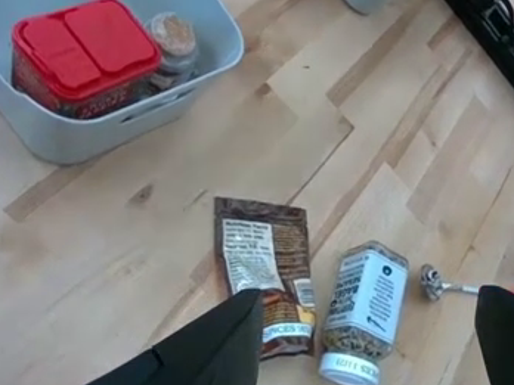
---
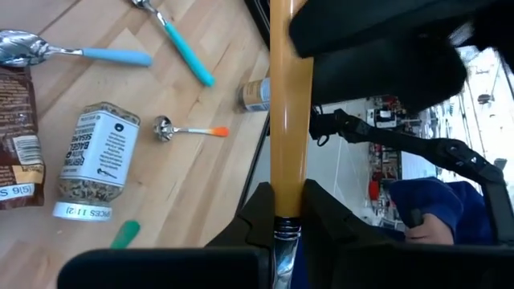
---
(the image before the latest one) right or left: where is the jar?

right

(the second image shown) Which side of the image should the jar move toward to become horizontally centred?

right

